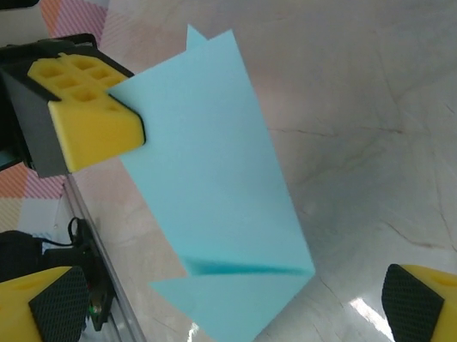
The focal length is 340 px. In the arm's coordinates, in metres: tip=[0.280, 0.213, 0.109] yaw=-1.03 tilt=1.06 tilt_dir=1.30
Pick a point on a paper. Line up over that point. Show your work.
Paper: at (205, 172)
Where the gripper would land: (405, 262)
Offset right in the picture ≈ -0.040 m
Offset up in the picture ≈ 0.039 m
Picture right, in the arm's axes = (cos(yaw), sin(yaw)) = (cos(-1.03), sin(-1.03)) = (0.515, -0.857)
Picture up, in the arm's axes = (-sin(yaw), cos(yaw)) = (0.857, 0.515)
Move = offset right × picture right + offset up × picture up = -0.040 × (0.515, -0.857) + 0.039 × (0.857, 0.515) = (0.013, 0.054) m
Goal = tip + move = (0.280, 0.213) + (0.013, 0.054) = (0.293, 0.267) m
Length of the move = √(0.013² + 0.054²) = 0.056 m
Lined up already (within 0.02 m)? 0.056 ≥ 0.02, so no
